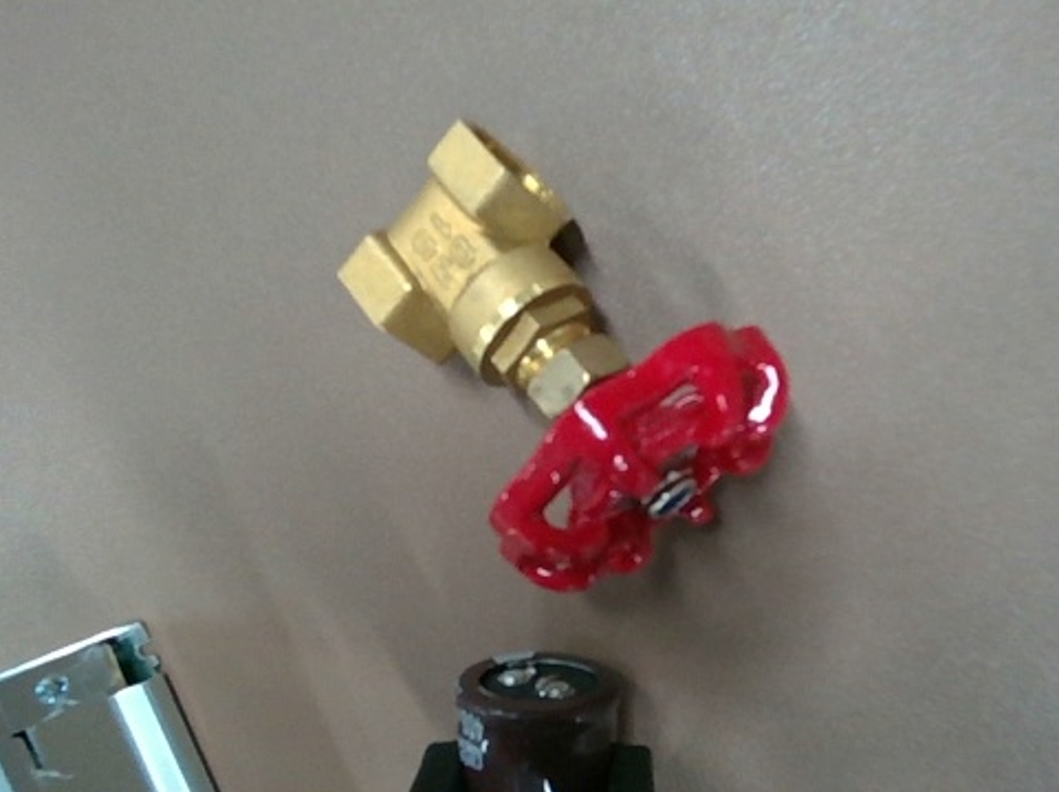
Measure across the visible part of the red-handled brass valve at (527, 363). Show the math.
True size ≈ 7.3 cm
Edges: (368, 238), (712, 508)
Size in the image = √((712 - 368)² + (508 - 238)²) = 437 px
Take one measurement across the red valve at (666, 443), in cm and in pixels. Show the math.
True size ≈ 4.9 cm
Edges: (502, 551), (781, 368)
Size in the image = √((781 - 502)² + (551 - 368)²) = 334 px
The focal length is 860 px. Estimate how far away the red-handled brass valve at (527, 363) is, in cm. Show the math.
Depth = focal length · true size / size in the image = 860 · 7.3 / 437 = 14.4 cm
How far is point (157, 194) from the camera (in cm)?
17.5
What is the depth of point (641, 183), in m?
0.149
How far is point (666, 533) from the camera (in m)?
0.160
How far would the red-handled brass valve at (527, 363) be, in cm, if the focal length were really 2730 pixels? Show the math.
Depth = focal length · true size / size in the image = 2730 · 7.3 / 437 = 45.6 cm
